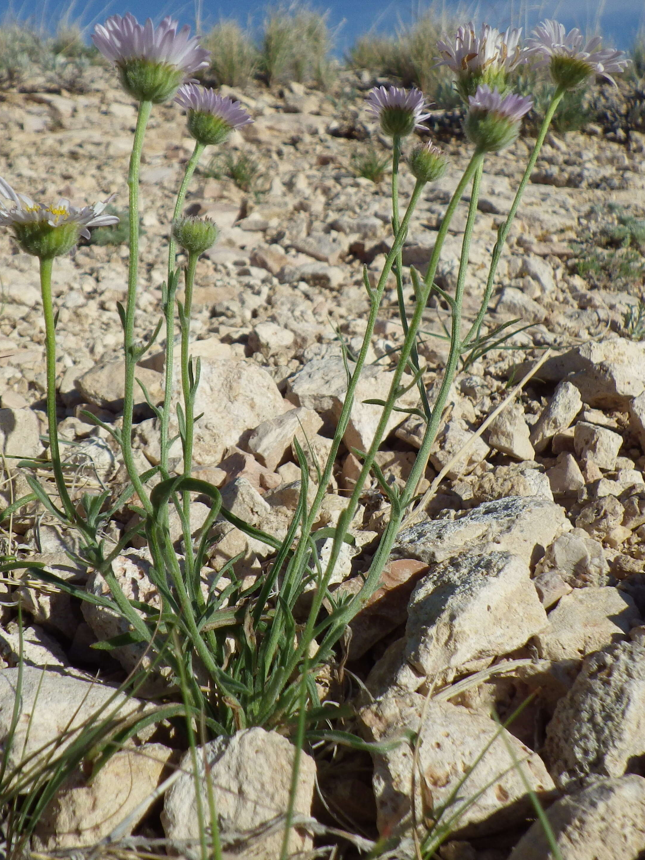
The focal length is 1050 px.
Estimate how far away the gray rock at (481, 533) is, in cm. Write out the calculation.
Endpoints: (401, 531), (568, 530)
Actual size ≈ 5.3 cm
Apparent size = sqrt((568 - 401)^2 + (531 - 530)^2) = 167 px
Distance from the camera = focal length * actual size / apparent size = 1050 * 5.3 / 167 = 33.3 cm
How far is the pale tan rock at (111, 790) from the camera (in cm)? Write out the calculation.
Endpoints: (34, 846), (172, 751)
Actual size ≈ 3.9 cm
Apparent size = sqrt((172 - 34)^2 + (846 - 751)^2) = 168 px
Distance from the camera = focal length * actual size / apparent size = 1050 * 3.9 / 168 = 24.4 cm
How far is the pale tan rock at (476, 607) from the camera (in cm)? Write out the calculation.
Endpoints: (404, 649), (539, 597)
Actual size ≈ 4.0 cm
Apparent size = sqrt((539 - 404)^2 + (649 - 597)^2) = 145 px
Distance from the camera = focal length * actual size / apparent size = 1050 * 4.0 / 145 = 29.0 cm
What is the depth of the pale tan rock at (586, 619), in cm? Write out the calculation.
Endpoints: (535, 646), (630, 597)
Actual size ≈ 3.1 cm
Apparent size = sqrt((630 - 535)^2 + (646 - 597)^2) = 107 px
Distance from the camera = focal length * actual size / apparent size = 1050 * 3.1 / 107 = 30.4 cm
